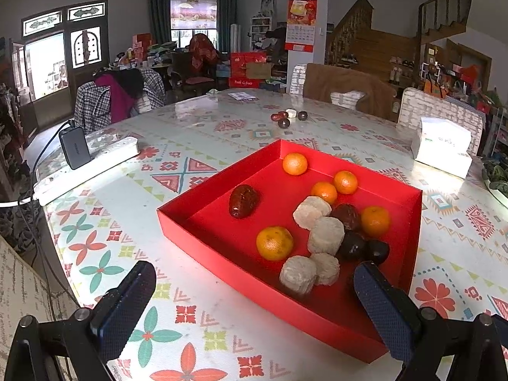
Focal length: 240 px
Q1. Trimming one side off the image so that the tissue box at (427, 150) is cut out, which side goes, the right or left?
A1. right

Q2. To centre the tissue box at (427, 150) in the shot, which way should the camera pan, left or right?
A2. right

